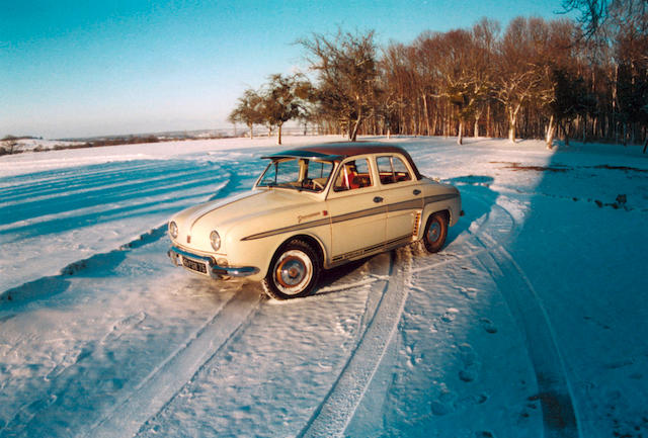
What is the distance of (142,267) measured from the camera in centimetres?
607

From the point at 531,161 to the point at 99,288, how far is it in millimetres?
22361

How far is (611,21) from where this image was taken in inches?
336

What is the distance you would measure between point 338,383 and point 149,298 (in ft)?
9.73

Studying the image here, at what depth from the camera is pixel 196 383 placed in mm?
3170

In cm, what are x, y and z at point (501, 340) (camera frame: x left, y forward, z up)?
(-172, 365, -118)

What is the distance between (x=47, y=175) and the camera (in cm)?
2117

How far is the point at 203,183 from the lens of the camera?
15.8m

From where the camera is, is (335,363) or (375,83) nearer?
(335,363)

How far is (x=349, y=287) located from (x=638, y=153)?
3265cm

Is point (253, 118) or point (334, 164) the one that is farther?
point (253, 118)

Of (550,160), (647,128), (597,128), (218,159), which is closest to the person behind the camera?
(550,160)

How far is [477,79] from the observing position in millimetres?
33750

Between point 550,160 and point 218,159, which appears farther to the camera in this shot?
point 218,159

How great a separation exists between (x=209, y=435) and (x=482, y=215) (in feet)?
26.3

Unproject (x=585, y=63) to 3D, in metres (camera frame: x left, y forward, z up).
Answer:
(-29.41, 42.34, 17.52)

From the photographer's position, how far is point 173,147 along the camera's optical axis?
4650 centimetres

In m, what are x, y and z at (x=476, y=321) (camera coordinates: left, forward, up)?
(-1.63, 4.02, -1.09)

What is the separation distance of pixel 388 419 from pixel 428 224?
3.95m

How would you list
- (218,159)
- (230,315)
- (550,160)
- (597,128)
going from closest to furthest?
(230,315), (550,160), (218,159), (597,128)

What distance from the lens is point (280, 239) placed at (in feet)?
14.6

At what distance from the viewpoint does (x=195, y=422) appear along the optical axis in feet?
8.93

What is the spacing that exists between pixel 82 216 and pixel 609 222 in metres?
12.5
